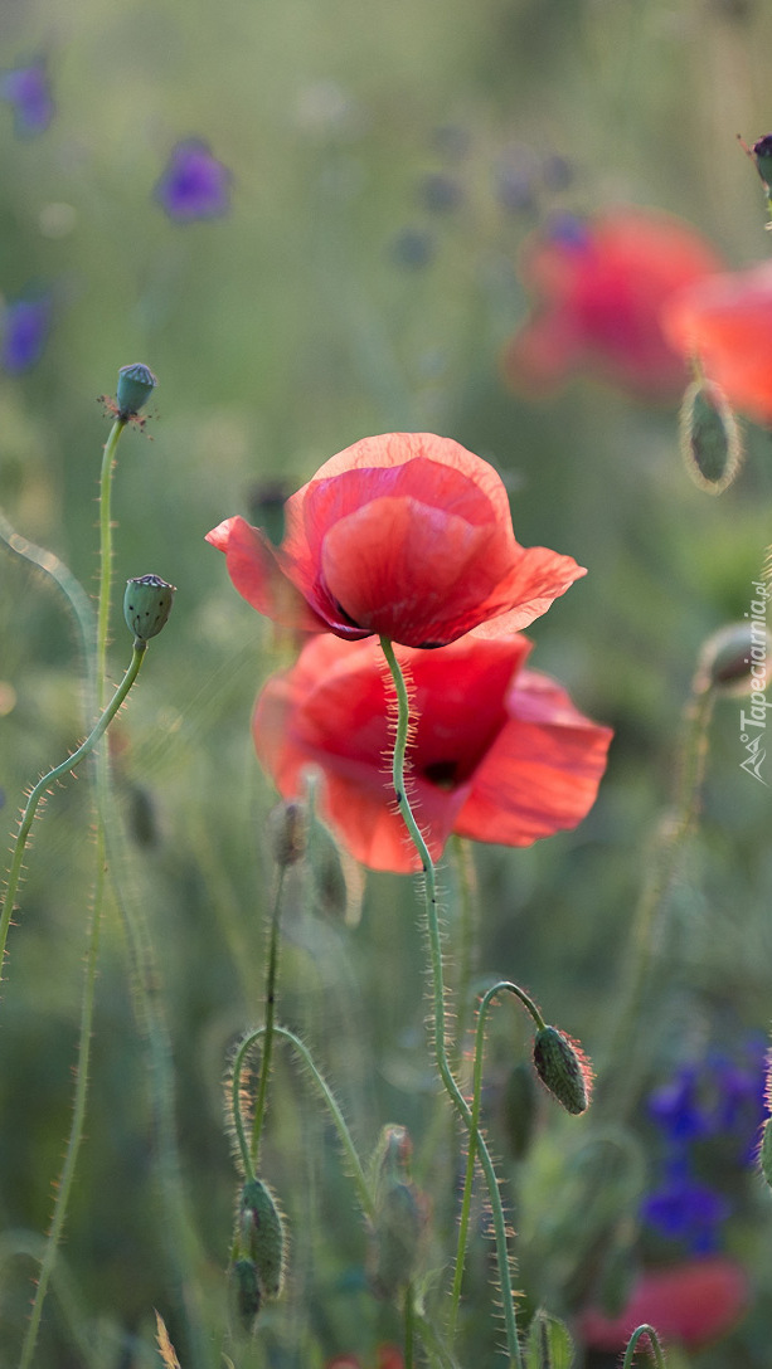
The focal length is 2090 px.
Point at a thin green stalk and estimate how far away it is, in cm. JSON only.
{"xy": [658, 905], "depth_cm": 40.9}
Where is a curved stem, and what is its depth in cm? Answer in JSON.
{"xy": [476, 1134], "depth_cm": 33.6}
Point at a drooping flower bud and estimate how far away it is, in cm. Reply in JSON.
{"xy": [709, 437], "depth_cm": 39.2}
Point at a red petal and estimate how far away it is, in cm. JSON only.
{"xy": [535, 768], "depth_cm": 38.3}
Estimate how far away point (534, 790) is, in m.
0.382
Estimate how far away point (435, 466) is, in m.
0.338
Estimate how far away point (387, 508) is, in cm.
33.4
